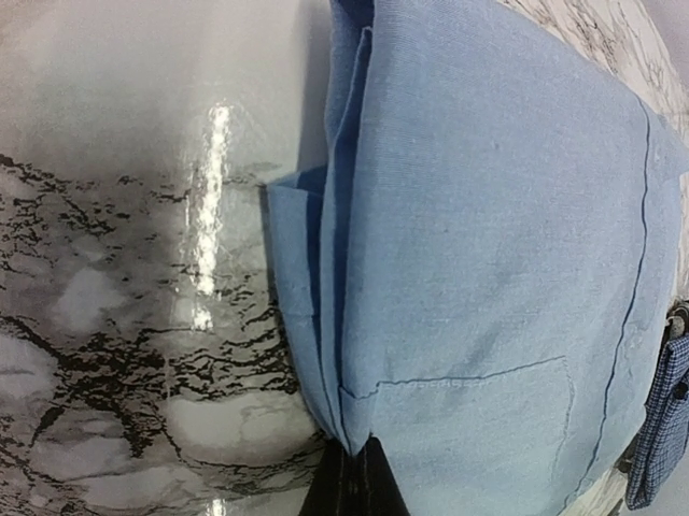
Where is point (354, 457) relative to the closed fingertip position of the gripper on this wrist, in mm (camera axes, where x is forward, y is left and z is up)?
(-13, 0, 6)

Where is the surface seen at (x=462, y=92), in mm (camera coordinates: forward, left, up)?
(88, -30, 47)

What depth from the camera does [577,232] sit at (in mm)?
130

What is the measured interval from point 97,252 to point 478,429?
127 millimetres

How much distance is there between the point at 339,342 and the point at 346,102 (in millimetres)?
55

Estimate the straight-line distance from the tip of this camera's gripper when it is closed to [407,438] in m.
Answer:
0.018

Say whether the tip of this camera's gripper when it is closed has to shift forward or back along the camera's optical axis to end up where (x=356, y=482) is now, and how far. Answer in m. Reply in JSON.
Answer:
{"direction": "back", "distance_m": 0.022}

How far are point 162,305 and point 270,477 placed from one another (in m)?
0.056

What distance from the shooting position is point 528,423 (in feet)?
0.445

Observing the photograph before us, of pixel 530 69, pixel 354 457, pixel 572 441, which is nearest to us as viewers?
pixel 354 457

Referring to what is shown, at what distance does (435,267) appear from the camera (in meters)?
0.094

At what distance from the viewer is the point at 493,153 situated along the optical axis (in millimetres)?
98

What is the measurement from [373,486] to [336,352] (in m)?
0.032

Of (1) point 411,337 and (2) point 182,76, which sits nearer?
(2) point 182,76

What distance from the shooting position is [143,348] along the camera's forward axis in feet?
0.222

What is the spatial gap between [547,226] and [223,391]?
11.6 cm

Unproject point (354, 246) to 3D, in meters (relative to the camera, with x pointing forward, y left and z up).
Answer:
(0.081, -0.001, 0.004)

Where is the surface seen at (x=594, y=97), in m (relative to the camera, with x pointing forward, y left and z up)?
(0.126, -0.109, 0.076)

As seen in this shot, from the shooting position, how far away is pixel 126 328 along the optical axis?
6.5cm

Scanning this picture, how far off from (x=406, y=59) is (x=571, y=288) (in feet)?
0.376

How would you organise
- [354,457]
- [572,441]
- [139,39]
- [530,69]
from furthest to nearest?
[572,441] → [530,69] → [354,457] → [139,39]

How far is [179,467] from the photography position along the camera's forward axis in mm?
73

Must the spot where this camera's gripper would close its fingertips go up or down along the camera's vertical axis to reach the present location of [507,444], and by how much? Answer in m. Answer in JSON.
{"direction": "down", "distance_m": 0.022}

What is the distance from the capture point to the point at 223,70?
0.068 metres

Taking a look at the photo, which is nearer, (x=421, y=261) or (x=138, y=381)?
(x=138, y=381)

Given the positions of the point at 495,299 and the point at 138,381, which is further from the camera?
the point at 495,299

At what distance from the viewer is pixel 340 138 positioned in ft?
0.252
